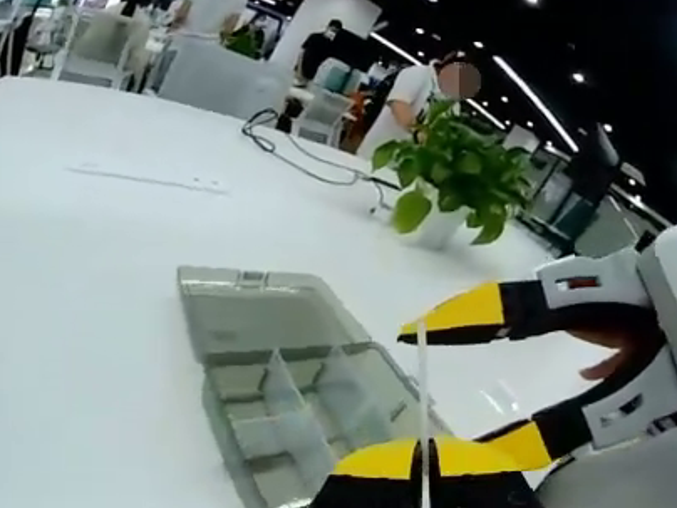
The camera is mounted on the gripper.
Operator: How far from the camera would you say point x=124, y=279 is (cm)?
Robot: about 30.2 centimeters
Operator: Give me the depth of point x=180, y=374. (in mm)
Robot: about 247 millimeters
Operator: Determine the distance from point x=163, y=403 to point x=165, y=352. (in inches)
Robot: about 1.9 inches
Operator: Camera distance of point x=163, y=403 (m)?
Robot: about 0.218 meters
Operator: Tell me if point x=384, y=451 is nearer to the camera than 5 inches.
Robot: yep
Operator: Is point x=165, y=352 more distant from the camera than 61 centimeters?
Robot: nope
